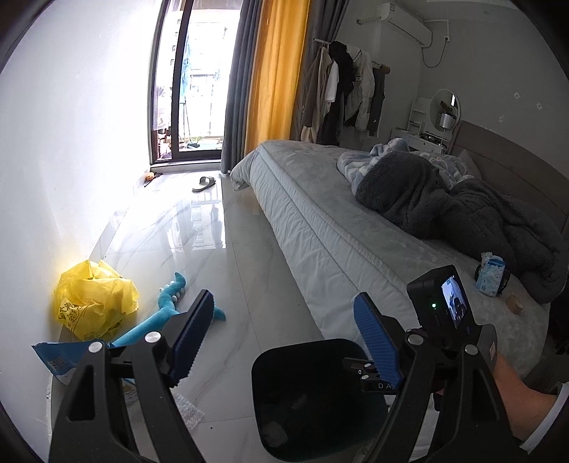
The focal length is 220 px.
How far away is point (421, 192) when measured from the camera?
1.385 feet

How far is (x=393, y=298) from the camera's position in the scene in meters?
0.319

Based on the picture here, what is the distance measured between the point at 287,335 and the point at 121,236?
1023 millimetres

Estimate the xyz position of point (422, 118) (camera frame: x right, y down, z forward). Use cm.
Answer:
(171.1, -143.5, 199.3)

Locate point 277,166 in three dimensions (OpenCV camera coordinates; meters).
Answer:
(-0.023, -0.277, 0.849)

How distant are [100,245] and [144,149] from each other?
120.1cm

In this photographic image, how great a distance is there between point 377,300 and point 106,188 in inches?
52.29

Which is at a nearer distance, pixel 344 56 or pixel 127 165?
pixel 127 165

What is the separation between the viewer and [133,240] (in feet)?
3.167

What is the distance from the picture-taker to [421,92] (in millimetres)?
1911

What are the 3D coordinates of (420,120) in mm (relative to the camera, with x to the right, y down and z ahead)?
(1689, -1412, 2023)

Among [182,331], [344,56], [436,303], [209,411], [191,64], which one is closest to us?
[182,331]

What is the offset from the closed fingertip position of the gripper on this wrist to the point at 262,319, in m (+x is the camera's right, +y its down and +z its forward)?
(-0.072, 0.255, 0.593)

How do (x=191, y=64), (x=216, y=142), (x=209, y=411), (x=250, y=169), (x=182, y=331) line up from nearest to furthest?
(x=182, y=331) → (x=209, y=411) → (x=250, y=169) → (x=191, y=64) → (x=216, y=142)

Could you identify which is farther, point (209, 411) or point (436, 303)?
point (209, 411)

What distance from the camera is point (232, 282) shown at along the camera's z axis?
852 millimetres

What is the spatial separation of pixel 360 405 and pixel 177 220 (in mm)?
1224

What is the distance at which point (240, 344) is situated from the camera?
0.628 m

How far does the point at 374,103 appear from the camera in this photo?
5.607ft

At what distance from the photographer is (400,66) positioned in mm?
1735

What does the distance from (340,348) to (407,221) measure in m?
0.306

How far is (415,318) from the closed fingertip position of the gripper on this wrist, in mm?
264

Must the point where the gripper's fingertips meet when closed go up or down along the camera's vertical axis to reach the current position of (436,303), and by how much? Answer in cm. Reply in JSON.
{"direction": "down", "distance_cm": 1.9}

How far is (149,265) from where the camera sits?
0.844 m

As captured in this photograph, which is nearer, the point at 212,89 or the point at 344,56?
the point at 344,56

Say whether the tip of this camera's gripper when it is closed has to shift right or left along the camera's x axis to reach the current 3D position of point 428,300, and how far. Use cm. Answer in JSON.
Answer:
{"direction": "right", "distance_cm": 11.9}

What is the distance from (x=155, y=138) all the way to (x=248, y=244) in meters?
1.615
